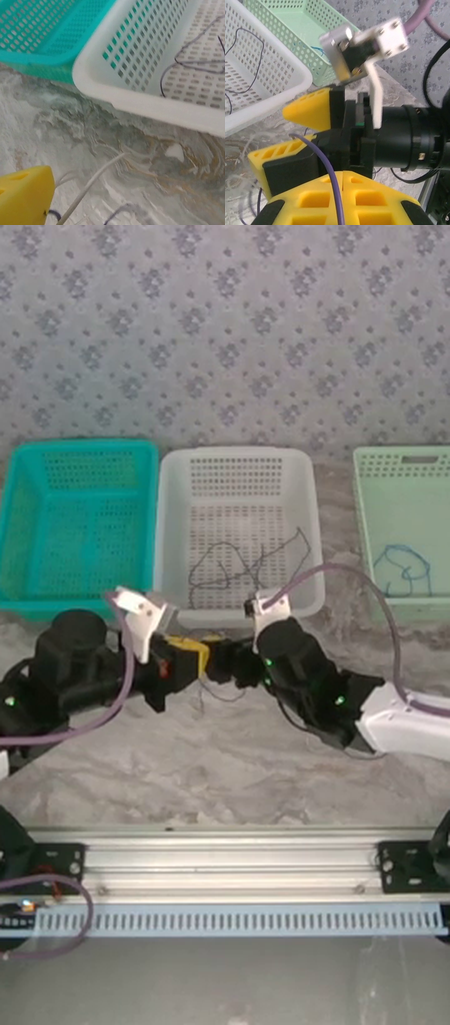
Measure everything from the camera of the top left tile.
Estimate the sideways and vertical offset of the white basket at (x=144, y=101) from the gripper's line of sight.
Right 3 mm, up 1 mm
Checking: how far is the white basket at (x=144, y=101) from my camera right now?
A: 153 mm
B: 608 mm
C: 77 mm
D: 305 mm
A
